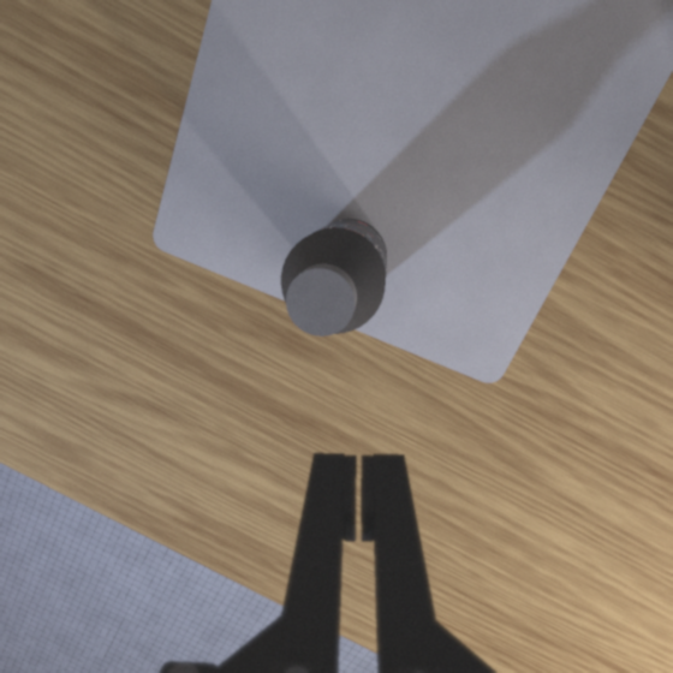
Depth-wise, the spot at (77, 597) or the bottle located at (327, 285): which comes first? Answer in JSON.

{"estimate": "bottle located at (327, 285)"}

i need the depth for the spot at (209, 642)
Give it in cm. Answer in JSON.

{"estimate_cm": 131.6}

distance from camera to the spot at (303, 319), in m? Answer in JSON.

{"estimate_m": 0.206}

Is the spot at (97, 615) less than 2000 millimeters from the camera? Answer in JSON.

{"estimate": true}

